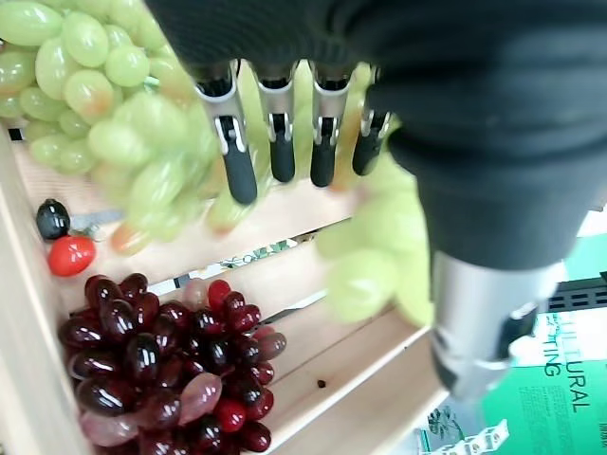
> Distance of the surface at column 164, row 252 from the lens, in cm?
27.7 centimetres
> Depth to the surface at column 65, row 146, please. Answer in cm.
19.9 centimetres
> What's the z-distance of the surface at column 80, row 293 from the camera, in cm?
24.0 centimetres
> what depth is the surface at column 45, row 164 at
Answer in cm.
20.1 centimetres
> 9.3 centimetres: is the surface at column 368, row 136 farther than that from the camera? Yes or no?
yes
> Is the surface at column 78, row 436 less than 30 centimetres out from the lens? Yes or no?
yes
